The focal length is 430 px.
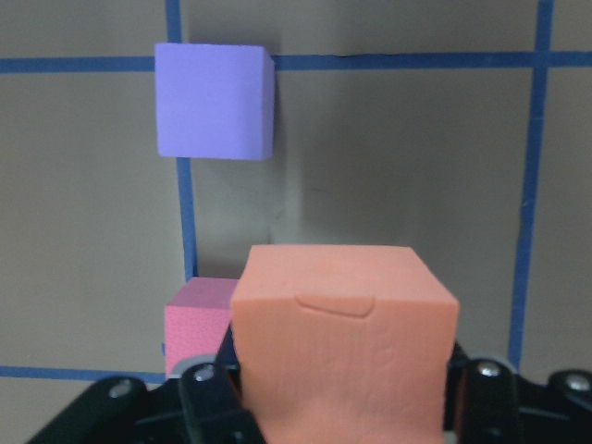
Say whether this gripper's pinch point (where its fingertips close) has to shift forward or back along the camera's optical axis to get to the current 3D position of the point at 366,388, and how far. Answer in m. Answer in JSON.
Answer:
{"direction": "back", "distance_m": 0.034}

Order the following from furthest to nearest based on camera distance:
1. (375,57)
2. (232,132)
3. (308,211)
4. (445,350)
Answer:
(308,211), (375,57), (232,132), (445,350)

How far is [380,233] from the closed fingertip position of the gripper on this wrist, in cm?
16.0

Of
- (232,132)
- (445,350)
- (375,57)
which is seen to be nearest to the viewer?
(445,350)

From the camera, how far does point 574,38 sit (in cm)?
27.5

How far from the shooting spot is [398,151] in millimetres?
297

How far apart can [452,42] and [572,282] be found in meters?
0.190

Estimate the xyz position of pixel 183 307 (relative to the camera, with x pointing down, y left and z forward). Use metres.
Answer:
(0.055, 0.076, 0.275)

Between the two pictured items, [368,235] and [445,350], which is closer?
[445,350]

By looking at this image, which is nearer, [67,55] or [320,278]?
[320,278]

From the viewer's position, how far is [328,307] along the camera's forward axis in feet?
0.394

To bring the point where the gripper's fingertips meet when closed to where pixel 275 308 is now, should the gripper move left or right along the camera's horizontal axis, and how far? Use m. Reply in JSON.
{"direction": "left", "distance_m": 0.019}

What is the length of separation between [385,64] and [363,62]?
0.55 inches

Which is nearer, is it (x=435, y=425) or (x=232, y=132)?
(x=435, y=425)

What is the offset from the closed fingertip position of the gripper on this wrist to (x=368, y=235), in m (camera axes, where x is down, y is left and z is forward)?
(-0.028, -0.035, 0.152)

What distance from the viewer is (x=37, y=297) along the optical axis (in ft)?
1.108

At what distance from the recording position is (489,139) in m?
0.292

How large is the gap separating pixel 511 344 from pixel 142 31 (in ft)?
1.132

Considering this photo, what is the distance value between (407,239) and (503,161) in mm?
83

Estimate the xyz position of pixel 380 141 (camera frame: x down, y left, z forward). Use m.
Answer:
(-0.054, -0.053, 0.297)

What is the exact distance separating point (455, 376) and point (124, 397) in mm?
82

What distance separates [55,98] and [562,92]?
0.345 m

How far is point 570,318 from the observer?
12.46 inches

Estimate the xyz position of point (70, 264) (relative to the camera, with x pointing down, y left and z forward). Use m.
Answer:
(0.033, 0.178, 0.330)

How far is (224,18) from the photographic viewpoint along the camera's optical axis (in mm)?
285

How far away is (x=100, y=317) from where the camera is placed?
0.338 meters

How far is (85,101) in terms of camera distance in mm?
302
